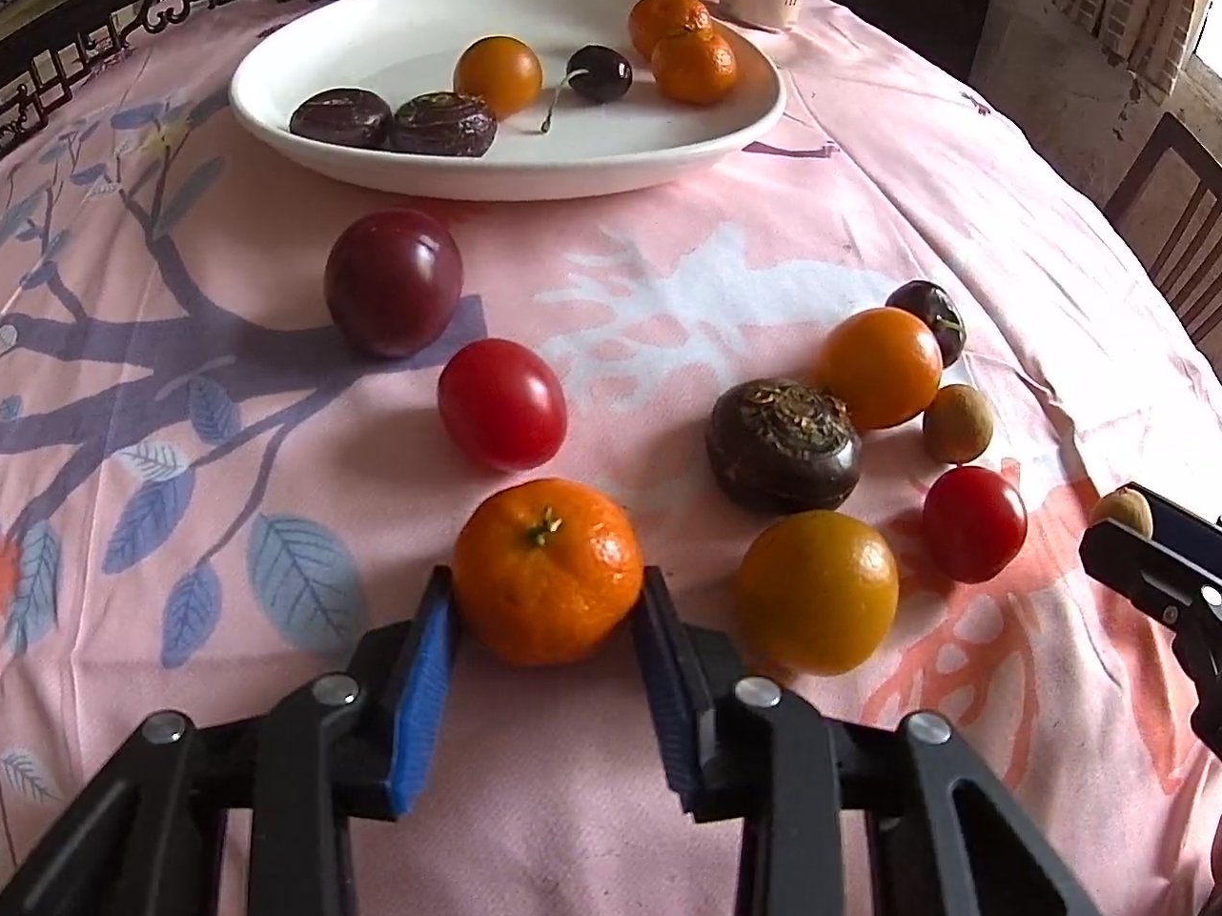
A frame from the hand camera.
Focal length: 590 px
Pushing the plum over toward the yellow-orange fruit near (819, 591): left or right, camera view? Right.
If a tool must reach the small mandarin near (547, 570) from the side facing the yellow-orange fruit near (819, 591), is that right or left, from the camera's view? Right.
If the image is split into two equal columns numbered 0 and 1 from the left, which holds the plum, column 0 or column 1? Column 0.
